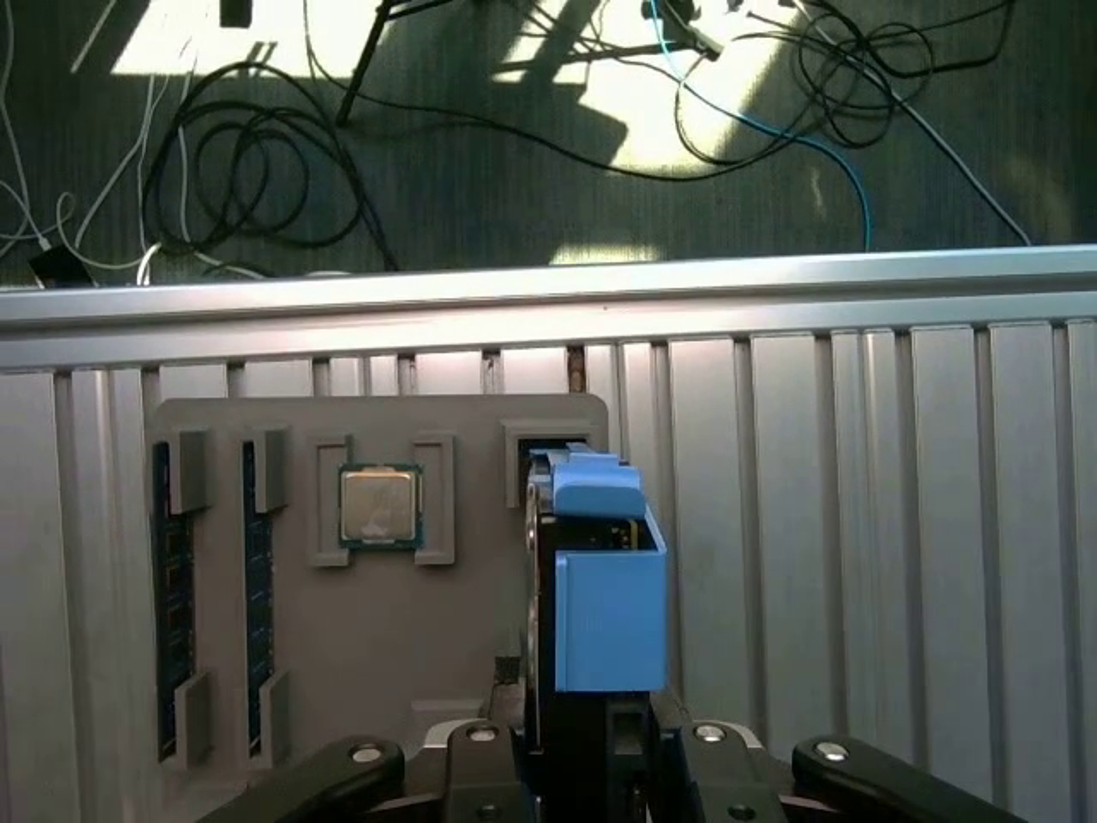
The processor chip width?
3.5cm
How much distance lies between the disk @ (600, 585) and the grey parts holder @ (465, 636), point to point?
21.9cm
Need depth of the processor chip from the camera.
29.8cm
